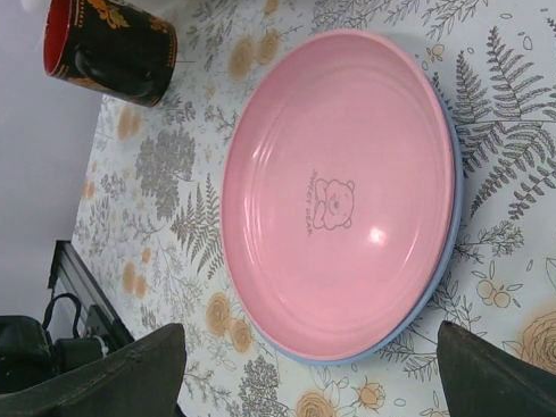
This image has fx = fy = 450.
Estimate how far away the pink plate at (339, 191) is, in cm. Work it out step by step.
Actual size: about 19.0 cm
Opposite edges: (338, 31), (338, 359)
Apparent size = 359 - 31 = 328 px
Depth = focal length * actual size / apparent size = 450 * 19.0 / 328 = 26.1 cm
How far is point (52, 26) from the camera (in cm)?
48.4
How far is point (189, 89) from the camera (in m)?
0.482
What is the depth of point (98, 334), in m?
0.615
